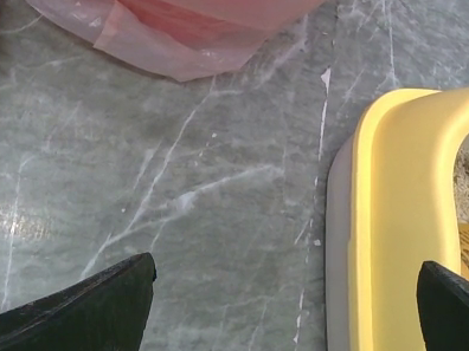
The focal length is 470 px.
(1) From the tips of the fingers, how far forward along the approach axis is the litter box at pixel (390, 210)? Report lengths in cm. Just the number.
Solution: 12.8
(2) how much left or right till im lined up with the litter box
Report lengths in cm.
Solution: right 6.6
